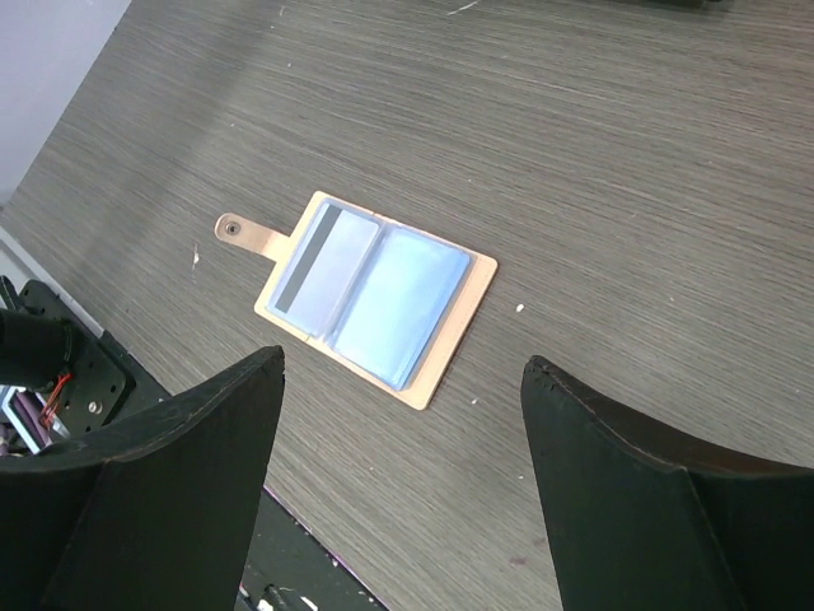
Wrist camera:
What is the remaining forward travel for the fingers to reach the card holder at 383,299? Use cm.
~12.9 centimetres.
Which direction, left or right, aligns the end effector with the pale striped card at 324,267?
Left.
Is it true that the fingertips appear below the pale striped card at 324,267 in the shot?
Yes.
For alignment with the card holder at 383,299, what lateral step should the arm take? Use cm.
Left: 1.4 centimetres.
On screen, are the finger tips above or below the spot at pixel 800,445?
Above.
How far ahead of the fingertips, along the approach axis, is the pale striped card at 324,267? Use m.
~0.163 metres.
